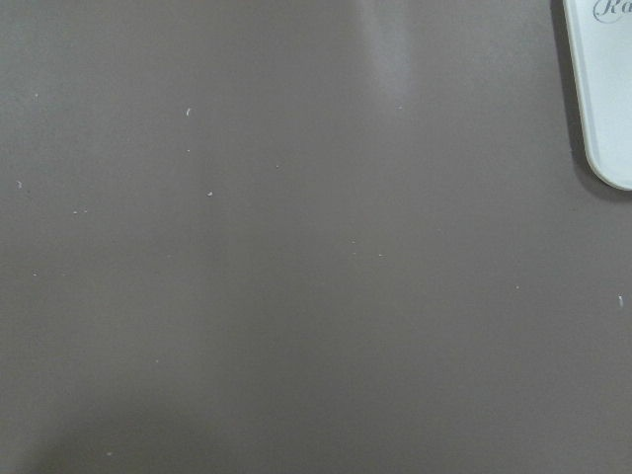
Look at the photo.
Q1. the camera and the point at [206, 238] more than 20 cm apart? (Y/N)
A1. Y

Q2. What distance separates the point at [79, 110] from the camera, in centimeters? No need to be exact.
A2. 42 cm

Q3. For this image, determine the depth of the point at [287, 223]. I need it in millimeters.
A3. 390 mm

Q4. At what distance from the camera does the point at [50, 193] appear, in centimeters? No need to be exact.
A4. 41 cm

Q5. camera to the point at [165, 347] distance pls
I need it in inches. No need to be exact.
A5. 15 in

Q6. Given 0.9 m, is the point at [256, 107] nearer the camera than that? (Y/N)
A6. Y

